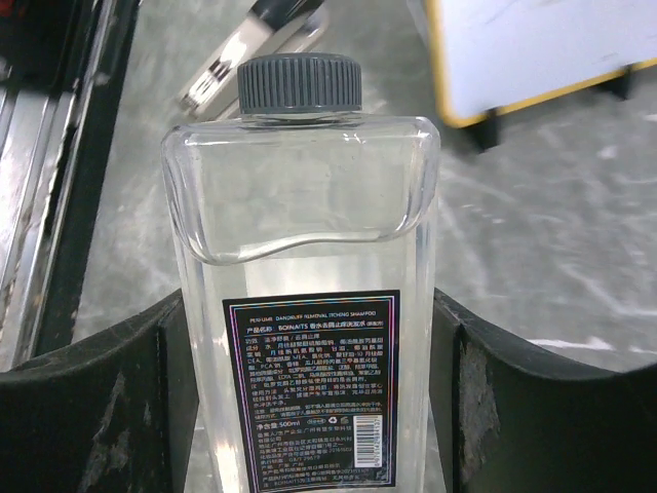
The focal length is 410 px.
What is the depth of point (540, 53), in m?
0.327
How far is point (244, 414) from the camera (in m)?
0.118
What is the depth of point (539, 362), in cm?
7.6
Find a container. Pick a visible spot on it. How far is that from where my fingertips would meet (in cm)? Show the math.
Where the fingertips would meet: at (327, 289), depth ≈ 14.9 cm
Container: at (304, 202), depth ≈ 10.3 cm
Forward = object depth − fingertip depth = 10.3 − 14.9 = -4.6 cm
Right of the fingertips ≈ -0.5 cm
Down from the fingertips ≈ -2.7 cm
Total distance = √(forward² + right² + down²) = √((-4.6)² + (-0.5)² + (-2.7)²) = 5.4 cm
